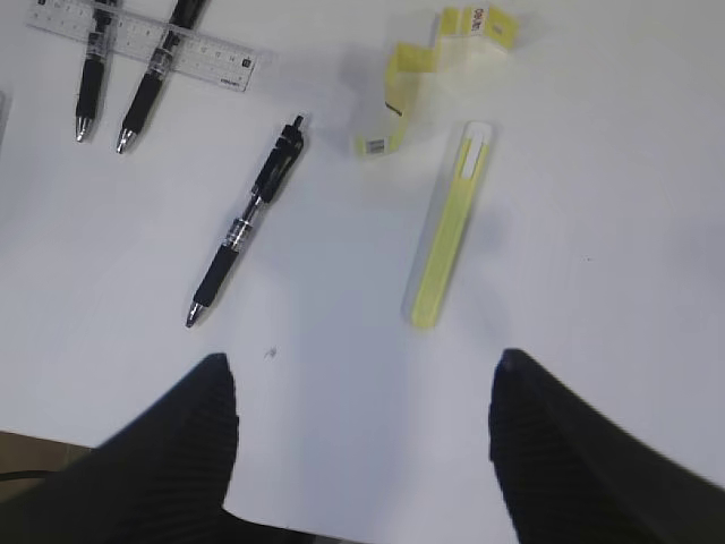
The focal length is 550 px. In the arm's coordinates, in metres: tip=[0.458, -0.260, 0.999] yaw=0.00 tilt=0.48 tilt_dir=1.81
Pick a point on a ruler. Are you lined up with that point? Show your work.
Ruler: at (222, 62)
Spot straight below the gripper: (396, 305)
Gap right in the picture ≈ -0.110 m
Gap up in the picture ≈ 0.154 m
Picture right, in the arm's axes = (cos(yaw), sin(yaw)) = (cos(0.00), sin(0.00)) = (1.000, 0.000)
Picture up, in the arm's axes = (-sin(yaw), cos(yaw)) = (0.000, 1.000)
Move = gap right × picture right + gap up × picture up = -0.110 × (1.000, 0.000) + 0.154 × (0.000, 1.000) = (-0.110, 0.154) m
Goal = tip + move = (0.458, -0.260) + (-0.110, 0.154) = (0.348, -0.106) m
Length of the move = √((-0.110)² + 0.154²) = 0.189 m
Lined up (within 0.02 m)? 0.189 ≥ 0.02, so no
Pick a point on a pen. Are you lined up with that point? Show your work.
Pen: at (290, 144)
Spot straight below the gripper: (396, 305)
Gap right in the picture ≈ -0.065 m
Gap up in the picture ≈ 0.099 m
Picture right, in the arm's axes = (cos(yaw), sin(yaw)) = (cos(0.00), sin(0.00)) = (1.000, 0.000)
Picture up, in the arm's axes = (-sin(yaw), cos(yaw)) = (0.000, 1.000)
Move = gap right × picture right + gap up × picture up = -0.065 × (1.000, 0.000) + 0.099 × (0.000, 1.000) = (-0.065, 0.099) m
Goal = tip + move = (0.458, -0.260) + (-0.065, 0.099) = (0.393, -0.161) m
Length of the move = √((-0.065)² + 0.099²) = 0.118 m
Lined up (within 0.02 m)? 0.118 ≥ 0.02, so no
